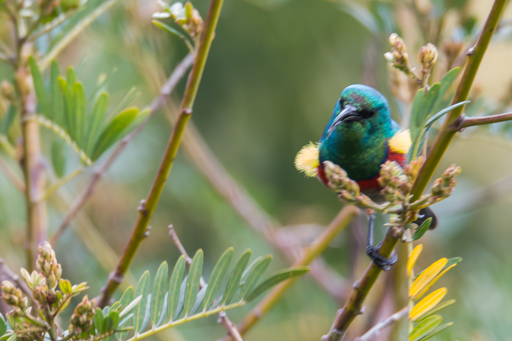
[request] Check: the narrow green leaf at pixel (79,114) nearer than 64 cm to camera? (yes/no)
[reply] Yes.
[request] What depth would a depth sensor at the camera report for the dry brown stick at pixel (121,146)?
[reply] 32.2 cm.
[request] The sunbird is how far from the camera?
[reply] 35.5 cm.
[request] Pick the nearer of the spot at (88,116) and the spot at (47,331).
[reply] The spot at (47,331).
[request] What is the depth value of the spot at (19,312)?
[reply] 21.6 cm.
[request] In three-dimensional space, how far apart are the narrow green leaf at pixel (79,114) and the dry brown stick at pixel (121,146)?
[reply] 2.3 cm.
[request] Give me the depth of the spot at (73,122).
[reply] 31.3 cm.
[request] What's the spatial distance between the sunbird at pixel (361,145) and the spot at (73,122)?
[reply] 13.5 cm.
